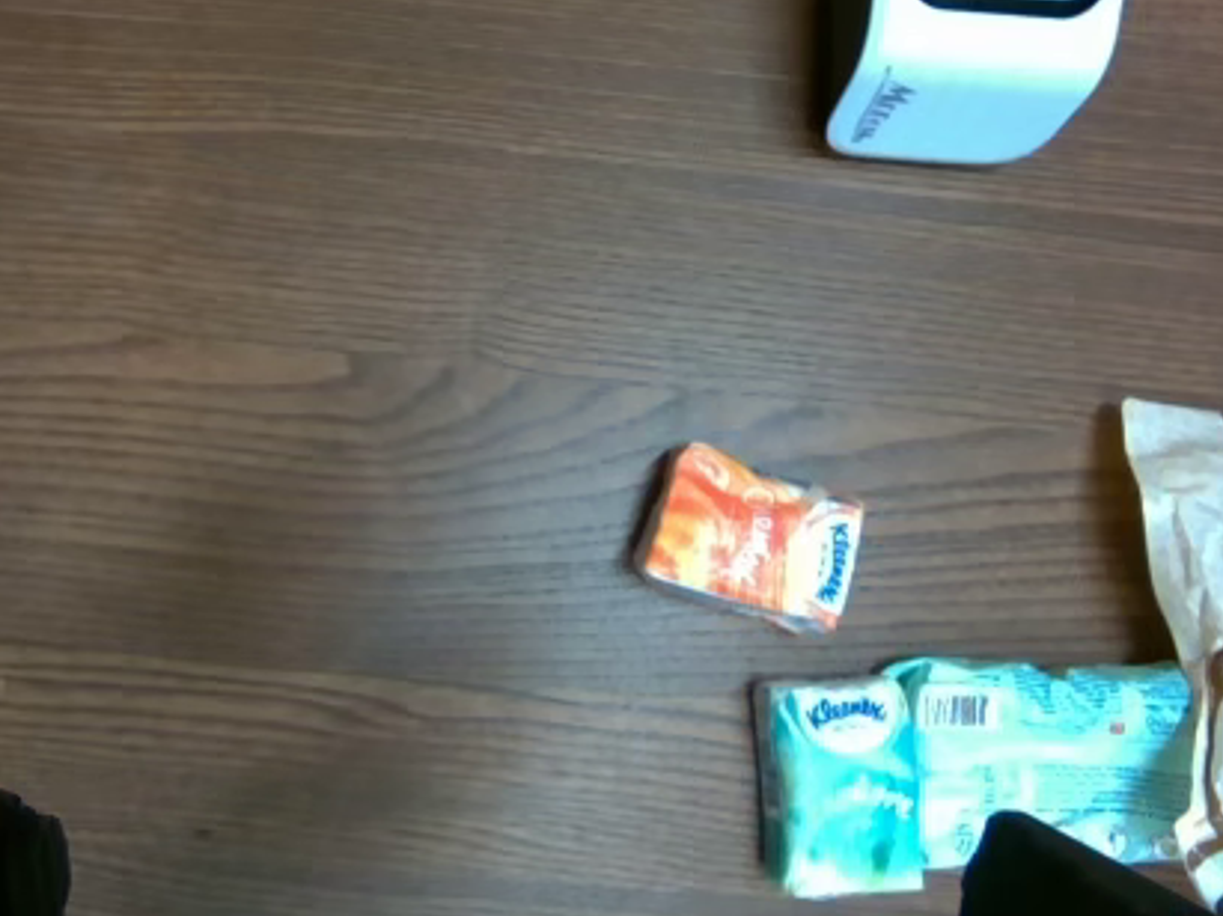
> Is the small orange box at pixel (x=751, y=542) too wide for a 2.7 centimetres grip? Reply YES or NO.
YES
> Tell me the move, in the camera's own directions (left/right, up/down, forward/back), that brings the teal packet at pixel (x=831, y=727) to where the white scanner at pixel (x=974, y=72) is.
right 5.0 centimetres; up 23.3 centimetres; back 0.6 centimetres
> For reaching the teal packet, does the small orange box at pixel (x=751, y=542) go up or down in the picture?
down
> Taking the small orange box at pixel (x=751, y=542) as the fixed target, in which direction, right or left, must the white scanner travel within the frame?
left
> Does the teal packet come in narrower than 9.6 centimetres? Reply YES or NO.
YES
